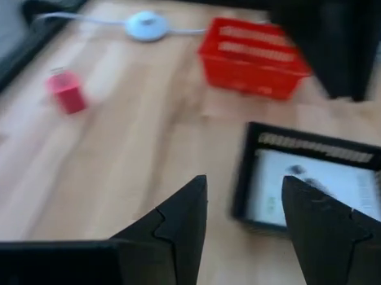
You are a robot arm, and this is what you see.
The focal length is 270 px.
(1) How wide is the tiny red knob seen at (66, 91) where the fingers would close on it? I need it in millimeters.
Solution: 32
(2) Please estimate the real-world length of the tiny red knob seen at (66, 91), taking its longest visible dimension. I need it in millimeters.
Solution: 52
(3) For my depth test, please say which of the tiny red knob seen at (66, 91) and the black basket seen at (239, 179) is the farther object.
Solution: tiny red knob
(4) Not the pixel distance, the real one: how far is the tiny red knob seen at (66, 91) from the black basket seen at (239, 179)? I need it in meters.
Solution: 0.238
